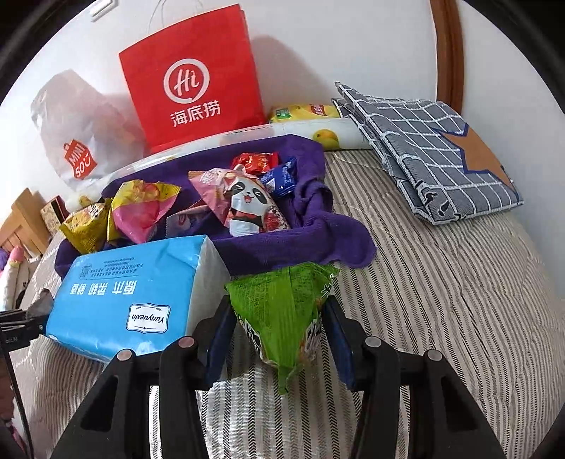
Query: The red paper bag near <191, 81> or the panda-printed packet near <247, 204>, which one's closer?
A) the red paper bag
B) the panda-printed packet
Result: B
Query: Taking depth into account, what's the distance between the folded checked cloth near <434, 151> and the green snack packet near <282, 310>?
A) 7.9 cm
B) 61.2 cm
C) 15.6 cm
D) 30.9 cm
Result: D
Query: What depth would a depth sensor at the camera report for the folded checked cloth near <434, 151>?
A) 39.6 cm
B) 23.1 cm
Result: B
